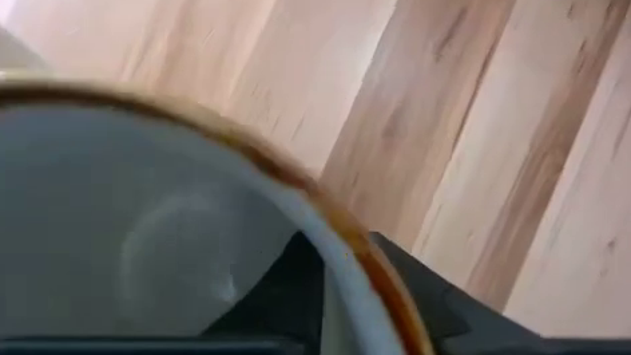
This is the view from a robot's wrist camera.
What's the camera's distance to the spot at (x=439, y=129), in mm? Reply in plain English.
From the viewpoint of this photo, the spot at (x=439, y=129) is 172mm away.

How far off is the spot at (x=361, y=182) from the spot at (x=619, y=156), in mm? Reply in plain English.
The 3D distance between the spot at (x=619, y=156) and the spot at (x=361, y=182) comes to 107mm.

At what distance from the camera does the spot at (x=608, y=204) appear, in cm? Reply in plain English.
The z-distance from the camera to the spot at (x=608, y=204) is 17.7cm.

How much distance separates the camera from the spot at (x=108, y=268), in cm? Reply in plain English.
The estimated depth of the spot at (x=108, y=268) from the camera is 15.1cm.

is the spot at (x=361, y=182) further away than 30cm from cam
No.

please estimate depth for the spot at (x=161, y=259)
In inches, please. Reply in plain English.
Measured from the camera, the spot at (x=161, y=259) is 6.2in away.

